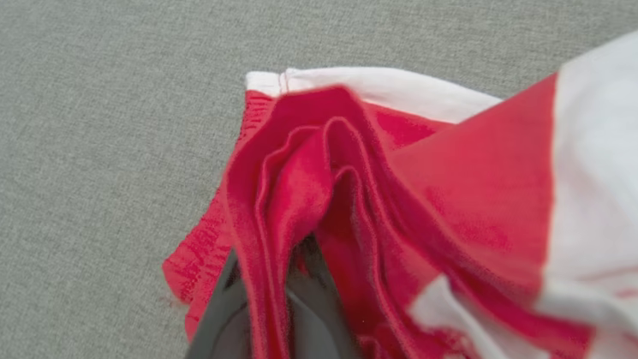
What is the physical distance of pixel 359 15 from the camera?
228mm

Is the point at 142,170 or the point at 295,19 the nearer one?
the point at 142,170

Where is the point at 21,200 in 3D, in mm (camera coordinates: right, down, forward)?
(-164, 12, 215)

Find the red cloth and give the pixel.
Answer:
(404,185)

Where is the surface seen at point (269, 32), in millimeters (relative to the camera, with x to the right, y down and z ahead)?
(-28, -80, 231)

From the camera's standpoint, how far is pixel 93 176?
0.697ft

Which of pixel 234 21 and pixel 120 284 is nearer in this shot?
pixel 120 284

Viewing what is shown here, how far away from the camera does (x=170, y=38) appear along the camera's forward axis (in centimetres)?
24.1

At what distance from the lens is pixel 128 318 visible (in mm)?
182

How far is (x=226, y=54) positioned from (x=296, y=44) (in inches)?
1.54

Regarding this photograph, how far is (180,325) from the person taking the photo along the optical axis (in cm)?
17.6

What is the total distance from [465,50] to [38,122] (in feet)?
0.777

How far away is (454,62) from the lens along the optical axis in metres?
0.207

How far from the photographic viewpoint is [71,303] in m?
0.189

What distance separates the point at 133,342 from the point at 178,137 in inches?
3.95

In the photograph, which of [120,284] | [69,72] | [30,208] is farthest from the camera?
[69,72]

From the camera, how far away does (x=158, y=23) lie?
248 millimetres

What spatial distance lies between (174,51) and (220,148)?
2.90 inches
